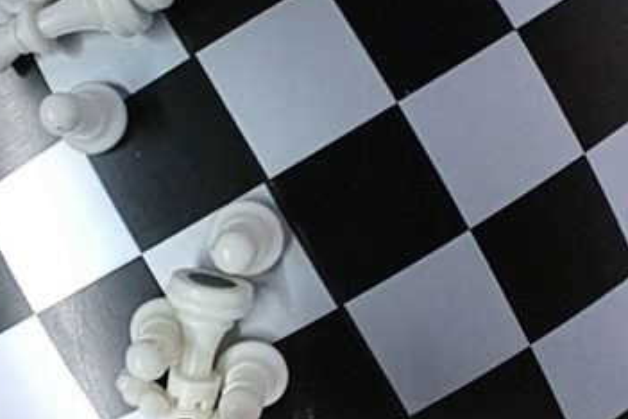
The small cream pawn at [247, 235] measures 0.6 in across.
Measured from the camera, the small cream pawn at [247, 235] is 4.9 in away.
